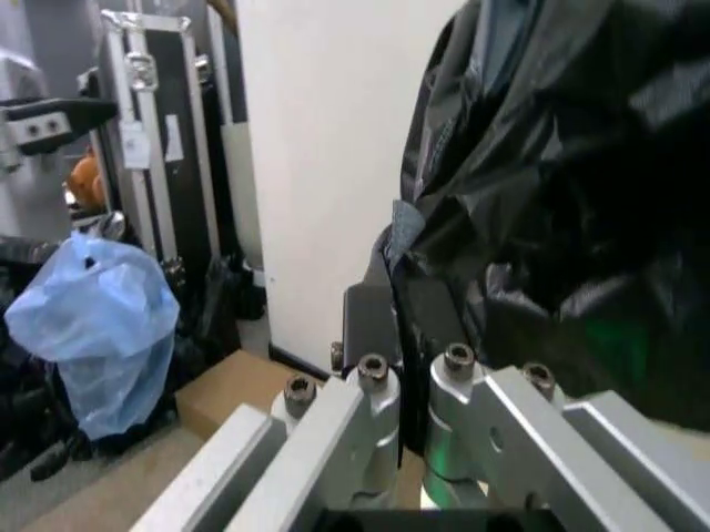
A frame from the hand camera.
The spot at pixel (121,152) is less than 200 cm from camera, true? Yes
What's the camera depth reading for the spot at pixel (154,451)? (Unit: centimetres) Around 73.1 cm
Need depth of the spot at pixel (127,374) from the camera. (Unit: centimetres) Around 70.7 cm
